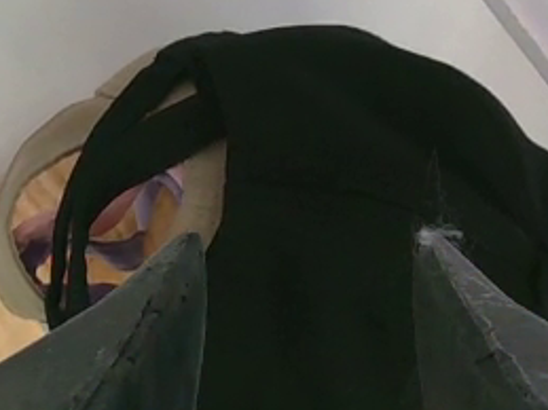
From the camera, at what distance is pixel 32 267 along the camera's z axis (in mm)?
255

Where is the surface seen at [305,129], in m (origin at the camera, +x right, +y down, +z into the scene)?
(0.009, -0.021, 0.229)

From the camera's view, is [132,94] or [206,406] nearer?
[206,406]

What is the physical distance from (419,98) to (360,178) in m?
0.04

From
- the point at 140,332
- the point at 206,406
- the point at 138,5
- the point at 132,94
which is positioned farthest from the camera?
the point at 138,5

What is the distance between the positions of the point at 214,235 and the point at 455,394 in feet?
0.44

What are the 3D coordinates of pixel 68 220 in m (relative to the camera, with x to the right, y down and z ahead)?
(-0.061, 0.004, 0.252)

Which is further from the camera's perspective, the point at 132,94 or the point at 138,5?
the point at 138,5

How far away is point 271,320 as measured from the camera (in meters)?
0.22

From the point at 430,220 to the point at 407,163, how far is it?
0.056ft

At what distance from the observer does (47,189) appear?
0.26 meters

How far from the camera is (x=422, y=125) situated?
0.24 m

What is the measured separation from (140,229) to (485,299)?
0.509ft

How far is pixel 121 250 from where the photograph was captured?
0.818 ft

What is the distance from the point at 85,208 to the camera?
0.815ft

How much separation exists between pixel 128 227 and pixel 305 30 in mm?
81

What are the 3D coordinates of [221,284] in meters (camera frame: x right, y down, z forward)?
(-0.014, 0.021, 0.225)

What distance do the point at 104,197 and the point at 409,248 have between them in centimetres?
9.2

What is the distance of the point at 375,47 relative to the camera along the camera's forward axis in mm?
252

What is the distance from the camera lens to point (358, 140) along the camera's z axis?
0.23 meters

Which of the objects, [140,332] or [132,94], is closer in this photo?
[140,332]

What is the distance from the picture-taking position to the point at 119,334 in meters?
0.10

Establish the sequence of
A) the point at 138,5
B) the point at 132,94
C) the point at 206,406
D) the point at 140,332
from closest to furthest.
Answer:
the point at 140,332
the point at 206,406
the point at 132,94
the point at 138,5
